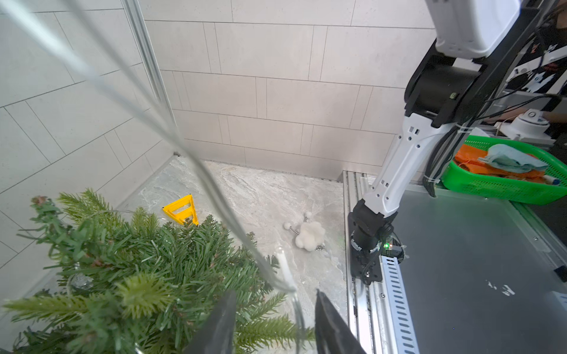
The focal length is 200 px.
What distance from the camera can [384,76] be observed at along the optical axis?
568mm

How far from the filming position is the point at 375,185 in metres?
0.43

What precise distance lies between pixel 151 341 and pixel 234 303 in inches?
4.24

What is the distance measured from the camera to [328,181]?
74.3 centimetres

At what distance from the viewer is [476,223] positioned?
60.1 centimetres

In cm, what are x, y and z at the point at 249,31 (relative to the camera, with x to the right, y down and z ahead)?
(-7.4, -42.3, 57.6)

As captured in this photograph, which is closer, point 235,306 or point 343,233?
point 235,306

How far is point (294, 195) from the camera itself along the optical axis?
2.249 feet

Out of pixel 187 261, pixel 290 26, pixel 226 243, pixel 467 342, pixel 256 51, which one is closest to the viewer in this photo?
pixel 187 261

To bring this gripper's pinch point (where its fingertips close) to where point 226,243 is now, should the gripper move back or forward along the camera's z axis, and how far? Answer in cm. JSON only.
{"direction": "forward", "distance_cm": 13.9}

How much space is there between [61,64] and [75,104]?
0.08 meters

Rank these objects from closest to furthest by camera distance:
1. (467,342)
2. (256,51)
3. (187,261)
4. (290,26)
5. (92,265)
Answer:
(92,265) < (187,261) < (467,342) < (290,26) < (256,51)

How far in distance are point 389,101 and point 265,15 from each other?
431 millimetres

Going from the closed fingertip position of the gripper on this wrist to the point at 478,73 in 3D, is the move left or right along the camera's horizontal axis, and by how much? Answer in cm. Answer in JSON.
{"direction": "right", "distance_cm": 27.2}

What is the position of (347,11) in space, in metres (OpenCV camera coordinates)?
(0.184, -0.415, 0.502)

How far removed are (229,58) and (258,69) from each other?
0.325ft

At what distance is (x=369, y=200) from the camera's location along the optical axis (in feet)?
1.45

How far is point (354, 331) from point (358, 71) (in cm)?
62.1

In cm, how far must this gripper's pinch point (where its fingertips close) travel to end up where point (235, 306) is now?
1.9

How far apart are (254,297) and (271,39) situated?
2.071ft

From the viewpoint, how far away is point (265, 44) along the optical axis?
58.7 cm

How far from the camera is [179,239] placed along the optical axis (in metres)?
0.23

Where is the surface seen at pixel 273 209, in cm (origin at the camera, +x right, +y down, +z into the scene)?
(-0.7, 7.1, 64.2)

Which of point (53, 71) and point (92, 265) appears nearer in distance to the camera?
point (92, 265)

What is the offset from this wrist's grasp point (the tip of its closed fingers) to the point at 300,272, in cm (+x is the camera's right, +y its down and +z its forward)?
(6.1, 15.1, 39.6)

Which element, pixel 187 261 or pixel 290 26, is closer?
pixel 187 261

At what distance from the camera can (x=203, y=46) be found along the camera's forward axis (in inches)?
24.75
